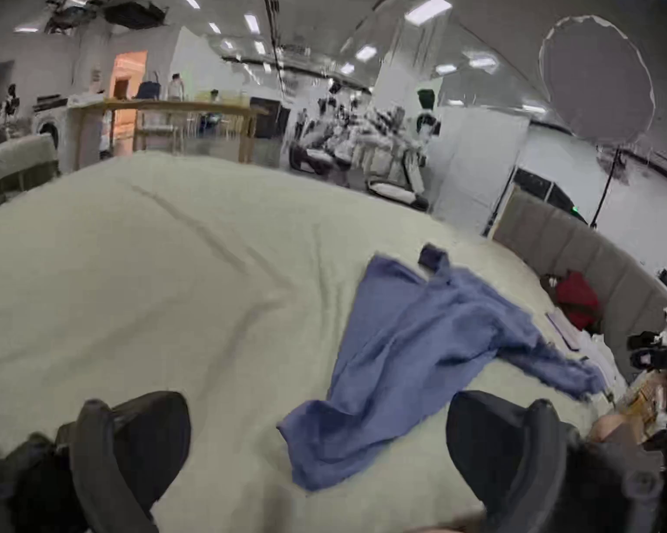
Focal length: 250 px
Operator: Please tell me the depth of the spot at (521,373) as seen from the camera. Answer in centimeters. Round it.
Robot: 35 cm
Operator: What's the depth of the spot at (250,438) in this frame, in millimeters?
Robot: 170 mm
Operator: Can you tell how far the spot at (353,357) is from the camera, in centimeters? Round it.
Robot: 29 cm
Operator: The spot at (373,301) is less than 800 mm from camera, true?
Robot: Yes
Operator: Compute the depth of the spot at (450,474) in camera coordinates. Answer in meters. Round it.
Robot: 0.17 m
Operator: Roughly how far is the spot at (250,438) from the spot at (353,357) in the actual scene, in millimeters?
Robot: 156 mm
